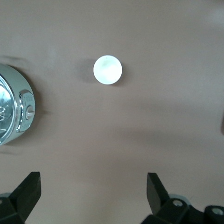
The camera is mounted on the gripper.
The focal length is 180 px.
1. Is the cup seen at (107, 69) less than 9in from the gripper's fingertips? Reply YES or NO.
NO
